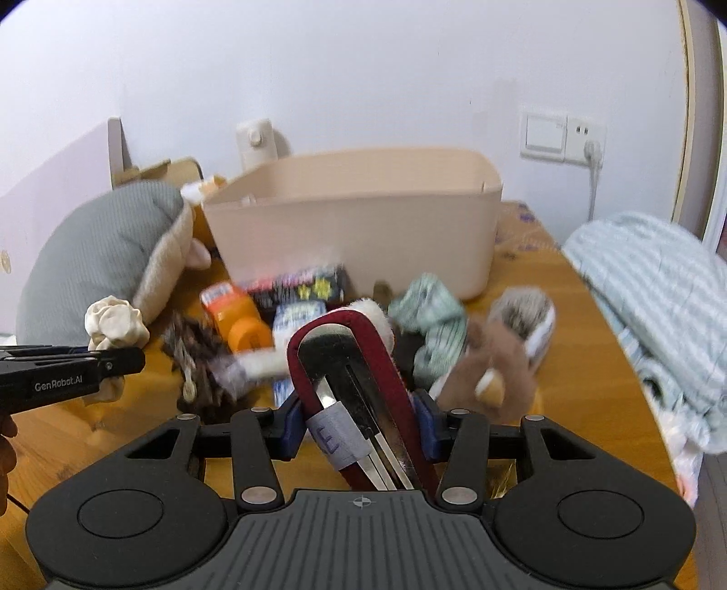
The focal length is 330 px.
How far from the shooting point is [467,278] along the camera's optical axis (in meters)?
0.298

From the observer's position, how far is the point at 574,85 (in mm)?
387

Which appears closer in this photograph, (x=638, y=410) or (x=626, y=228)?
(x=638, y=410)

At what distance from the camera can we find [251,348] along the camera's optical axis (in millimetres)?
267

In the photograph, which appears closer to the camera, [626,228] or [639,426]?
[639,426]

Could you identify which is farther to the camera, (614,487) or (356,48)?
(356,48)

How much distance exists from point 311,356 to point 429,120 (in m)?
0.517

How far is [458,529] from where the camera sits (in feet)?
0.156

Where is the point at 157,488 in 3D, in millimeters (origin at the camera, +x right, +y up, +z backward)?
(-41, -34, -53)

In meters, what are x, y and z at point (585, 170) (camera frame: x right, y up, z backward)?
(0.410, 0.271, -0.478)

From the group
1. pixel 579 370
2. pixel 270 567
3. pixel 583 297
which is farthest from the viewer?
pixel 583 297

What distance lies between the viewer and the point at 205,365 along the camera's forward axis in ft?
0.788

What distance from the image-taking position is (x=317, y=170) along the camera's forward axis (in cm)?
43.9

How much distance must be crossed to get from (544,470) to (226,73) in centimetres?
67.6

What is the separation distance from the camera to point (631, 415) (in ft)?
0.633

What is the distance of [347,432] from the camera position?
0.109 m

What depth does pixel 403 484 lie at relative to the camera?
10.8 cm

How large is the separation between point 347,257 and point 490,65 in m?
0.431

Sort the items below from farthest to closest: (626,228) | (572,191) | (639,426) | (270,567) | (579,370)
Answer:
(572,191) → (626,228) → (579,370) → (639,426) → (270,567)

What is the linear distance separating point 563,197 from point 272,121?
0.546m

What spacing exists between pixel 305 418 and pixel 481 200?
0.216 metres

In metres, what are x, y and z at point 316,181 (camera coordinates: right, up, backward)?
(-0.063, 0.193, -0.449)

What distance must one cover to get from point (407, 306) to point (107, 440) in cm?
28.2
